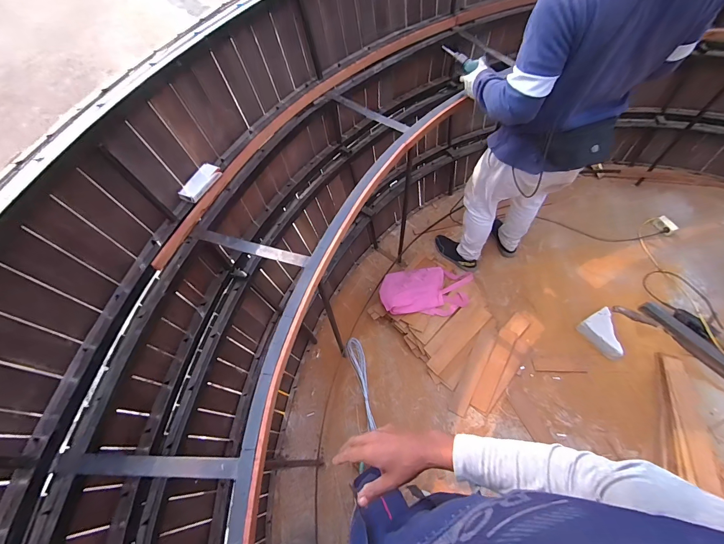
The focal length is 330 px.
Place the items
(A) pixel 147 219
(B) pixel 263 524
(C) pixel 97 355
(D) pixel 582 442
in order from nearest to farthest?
(C) pixel 97 355
(A) pixel 147 219
(B) pixel 263 524
(D) pixel 582 442

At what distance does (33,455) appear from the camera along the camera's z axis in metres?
0.61

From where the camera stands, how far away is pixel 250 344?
1223 mm

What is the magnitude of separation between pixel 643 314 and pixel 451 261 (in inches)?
37.68

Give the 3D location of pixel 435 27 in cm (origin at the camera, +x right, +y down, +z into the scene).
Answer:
(29.5, -97.4, 130.0)

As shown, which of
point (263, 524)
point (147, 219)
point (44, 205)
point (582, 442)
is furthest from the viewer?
point (582, 442)

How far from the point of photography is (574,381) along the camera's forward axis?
1442mm

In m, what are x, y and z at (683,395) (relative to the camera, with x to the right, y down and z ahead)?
(1.410, 0.540, 1.426)

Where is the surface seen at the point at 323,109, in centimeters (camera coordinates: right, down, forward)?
(-14.4, -60.8, 122.1)

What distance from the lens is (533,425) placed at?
1.39m

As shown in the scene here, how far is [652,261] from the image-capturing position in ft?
5.69

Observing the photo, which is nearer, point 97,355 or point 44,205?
point 44,205

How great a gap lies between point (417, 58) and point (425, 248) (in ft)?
2.77

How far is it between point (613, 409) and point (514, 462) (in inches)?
51.98

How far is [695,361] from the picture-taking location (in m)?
1.52

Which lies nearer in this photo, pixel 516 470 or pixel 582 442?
pixel 516 470

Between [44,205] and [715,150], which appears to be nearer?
[44,205]

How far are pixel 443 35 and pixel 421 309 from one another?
1.13 metres

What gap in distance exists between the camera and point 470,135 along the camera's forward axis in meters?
1.76

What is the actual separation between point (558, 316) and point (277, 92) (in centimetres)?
158.5

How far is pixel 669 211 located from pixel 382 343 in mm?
1918

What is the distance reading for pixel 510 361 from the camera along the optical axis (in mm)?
1506

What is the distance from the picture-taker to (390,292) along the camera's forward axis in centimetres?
148.9
